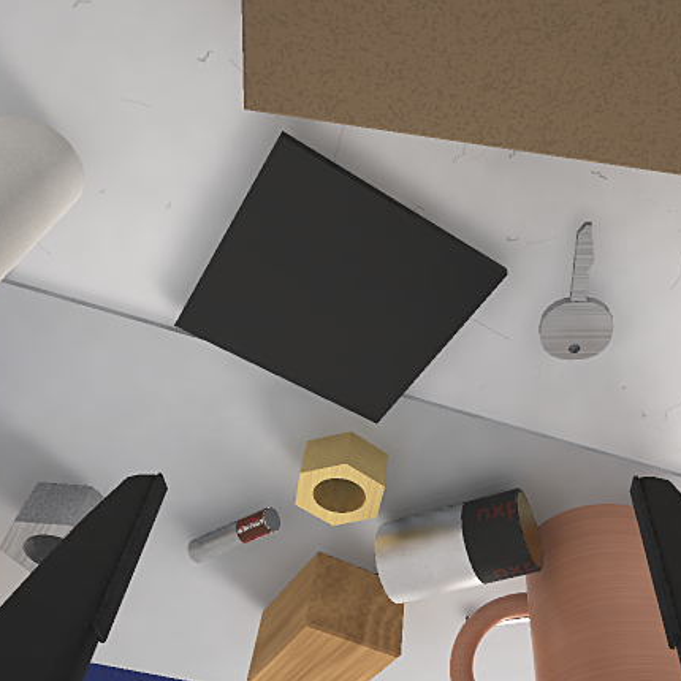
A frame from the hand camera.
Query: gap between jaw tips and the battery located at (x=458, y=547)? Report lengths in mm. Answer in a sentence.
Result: The distance from the fingertips to the battery located at (x=458, y=547) is 150 mm.
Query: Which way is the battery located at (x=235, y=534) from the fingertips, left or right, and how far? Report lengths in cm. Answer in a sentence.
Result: The off-center distance of the battery located at (x=235, y=534) from the gripper centerline is 8.0 cm to the left.
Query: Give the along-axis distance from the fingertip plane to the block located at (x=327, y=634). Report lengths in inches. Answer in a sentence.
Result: Counting only the direction the gripper points, the block located at (x=327, y=634) is ahead of the jaw tips by 2.6 in.
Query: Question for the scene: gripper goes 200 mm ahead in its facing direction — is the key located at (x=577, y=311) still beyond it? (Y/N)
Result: N
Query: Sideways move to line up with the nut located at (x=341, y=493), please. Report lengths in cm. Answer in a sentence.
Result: The left/right displacement of the nut located at (x=341, y=493) relative to the tool tip is 3.3 cm to the left.
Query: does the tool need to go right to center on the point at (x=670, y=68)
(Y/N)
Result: Y
